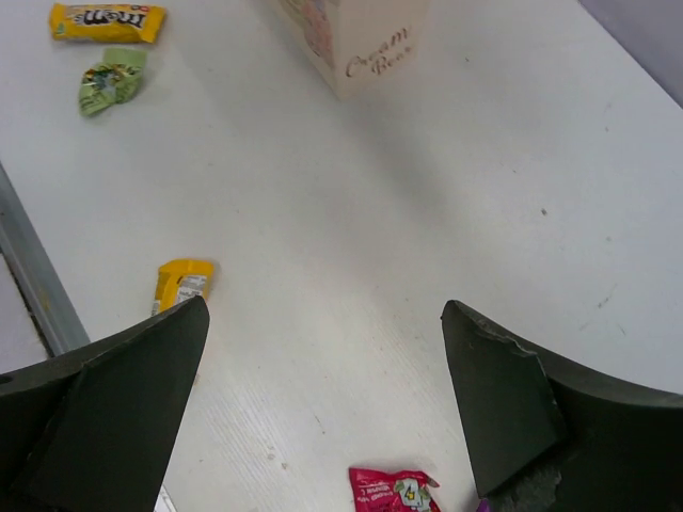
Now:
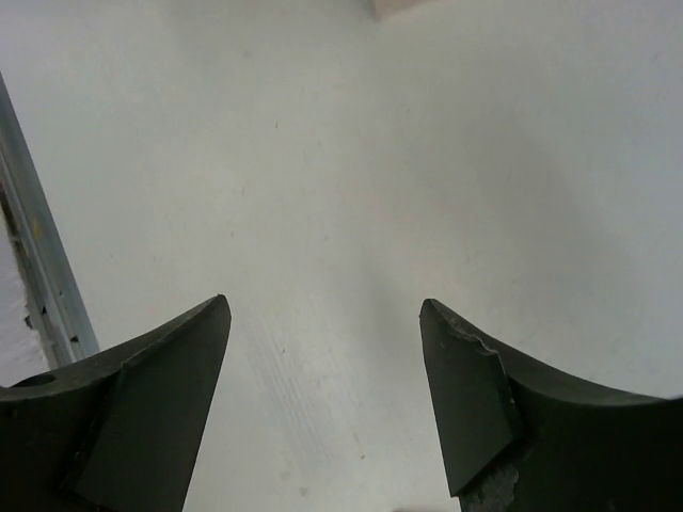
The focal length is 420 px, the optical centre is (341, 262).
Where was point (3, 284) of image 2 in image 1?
[24, 351]
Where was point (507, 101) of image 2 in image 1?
[387, 187]
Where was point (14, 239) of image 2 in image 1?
[30, 314]
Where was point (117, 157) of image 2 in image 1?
[116, 244]
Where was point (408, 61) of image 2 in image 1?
[322, 165]
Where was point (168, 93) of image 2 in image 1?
[152, 195]
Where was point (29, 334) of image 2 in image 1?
hidden
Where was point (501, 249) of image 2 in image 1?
[395, 280]
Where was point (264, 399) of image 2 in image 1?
[247, 405]
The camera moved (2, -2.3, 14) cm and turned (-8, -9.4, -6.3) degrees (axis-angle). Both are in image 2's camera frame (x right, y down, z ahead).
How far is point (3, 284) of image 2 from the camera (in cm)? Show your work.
In image 1: (24, 351)
Lens distortion: small
Without the rotation = (24, 351) rotated by (8, 9.4, 6.3) degrees = (120, 258)
Shift in x = 120 - 3 = 117 px
Pixels from centre = 120 - 341 = -221 px
Depth = (focal length * move right - pixels from centre * move ahead) / shift = (420 * 2 - (-221) * 14) / 117 = (840 - (-3094)) / 117 = 3934 / 117 = 33.6 cm
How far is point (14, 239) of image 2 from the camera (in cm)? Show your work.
In image 1: (30, 314)
Lens distortion: small
Without the rotation = (30, 314) rotated by (8, 9.4, 6.3) degrees = (126, 225)
Shift in x = 126 - 14 = 112 px
Pixels from centre = 126 - 341 = -215 px
Depth = (focal length * move right - pixels from centre * move ahead) / shift = (420 * 2 - (-215) * 14) / 112 = (840 - (-3010)) / 112 = 3850 / 112 = 34.4 cm
